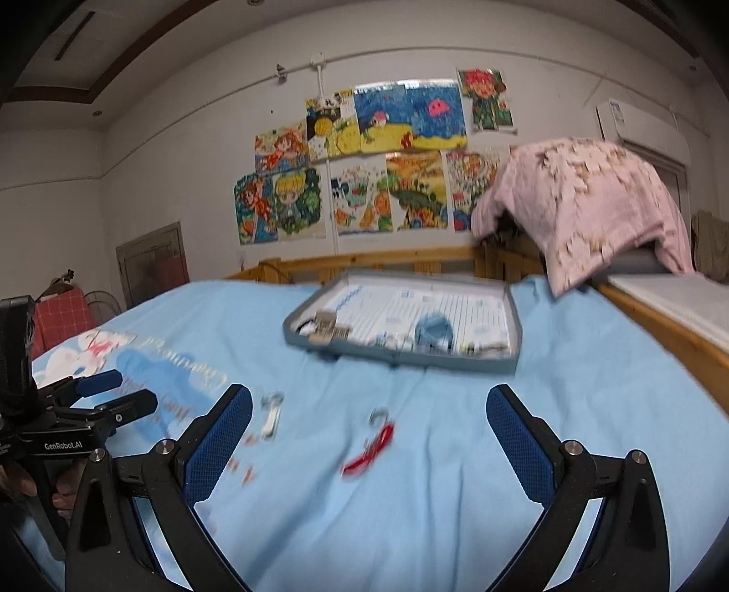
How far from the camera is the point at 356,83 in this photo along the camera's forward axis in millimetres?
1049

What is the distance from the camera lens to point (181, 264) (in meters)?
1.516

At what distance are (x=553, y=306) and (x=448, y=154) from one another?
3.241 ft

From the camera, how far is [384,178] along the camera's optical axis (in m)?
1.186

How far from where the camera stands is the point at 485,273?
117.4 centimetres

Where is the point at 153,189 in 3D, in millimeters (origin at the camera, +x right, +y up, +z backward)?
(-1475, 817, -1389)

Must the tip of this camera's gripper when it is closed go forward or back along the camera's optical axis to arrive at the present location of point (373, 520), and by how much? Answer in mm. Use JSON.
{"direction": "forward", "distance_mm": 27}

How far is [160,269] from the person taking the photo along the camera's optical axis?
1563 millimetres

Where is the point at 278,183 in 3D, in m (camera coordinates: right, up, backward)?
(-0.444, 0.623, -1.267)

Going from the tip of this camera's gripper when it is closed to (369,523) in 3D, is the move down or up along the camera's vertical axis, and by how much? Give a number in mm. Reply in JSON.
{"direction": "down", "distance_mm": 115}

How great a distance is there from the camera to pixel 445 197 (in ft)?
3.830

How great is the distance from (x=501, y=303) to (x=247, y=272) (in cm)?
105.0

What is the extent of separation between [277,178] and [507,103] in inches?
47.86

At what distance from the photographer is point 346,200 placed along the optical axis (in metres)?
1.244

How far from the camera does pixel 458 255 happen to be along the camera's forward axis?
1188mm

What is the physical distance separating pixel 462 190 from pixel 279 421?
1204mm

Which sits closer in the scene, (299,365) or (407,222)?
(299,365)

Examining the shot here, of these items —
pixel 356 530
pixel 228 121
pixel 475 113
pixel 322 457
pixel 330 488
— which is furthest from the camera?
pixel 228 121

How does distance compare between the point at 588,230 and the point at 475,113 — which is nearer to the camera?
the point at 588,230

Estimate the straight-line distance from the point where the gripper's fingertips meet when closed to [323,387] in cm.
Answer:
23.5

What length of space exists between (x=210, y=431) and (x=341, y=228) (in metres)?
1.287

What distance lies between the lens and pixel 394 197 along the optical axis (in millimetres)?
1206

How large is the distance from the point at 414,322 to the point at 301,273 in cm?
99.5

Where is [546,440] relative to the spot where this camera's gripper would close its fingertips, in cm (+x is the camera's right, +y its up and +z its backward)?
(5.2, -0.3, 6.6)

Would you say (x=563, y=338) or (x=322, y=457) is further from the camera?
(x=563, y=338)

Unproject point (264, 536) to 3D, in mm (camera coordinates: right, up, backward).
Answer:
(-71, -159, -136)

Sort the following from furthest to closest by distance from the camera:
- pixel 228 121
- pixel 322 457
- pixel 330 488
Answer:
pixel 228 121 > pixel 322 457 > pixel 330 488
